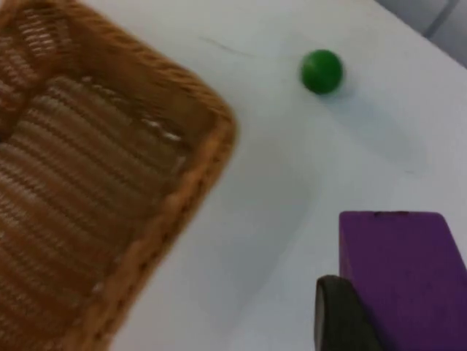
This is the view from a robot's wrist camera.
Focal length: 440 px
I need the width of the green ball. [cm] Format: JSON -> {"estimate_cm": 4.1}
